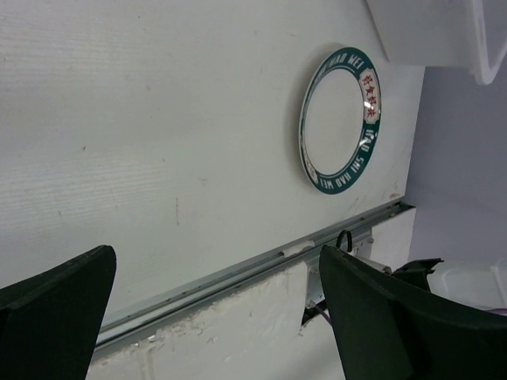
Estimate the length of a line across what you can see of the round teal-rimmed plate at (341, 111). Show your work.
True size ≈ 19.8 cm
Edges: (328, 193), (352, 47)
Size in the image = √((352 − 328)² + (193 − 47)²) = 148 px
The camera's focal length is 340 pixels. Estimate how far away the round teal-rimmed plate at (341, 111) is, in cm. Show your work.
Distance = focal length × true size / size in the image = 340 × 19.8 / 148 = 45.5 cm
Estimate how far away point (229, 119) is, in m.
0.364
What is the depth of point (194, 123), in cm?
33.7
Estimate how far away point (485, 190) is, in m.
0.664
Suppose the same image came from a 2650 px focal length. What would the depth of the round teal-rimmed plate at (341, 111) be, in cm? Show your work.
Distance = focal length × true size / size in the image = 2650 × 19.8 / 148 = 354.5 cm
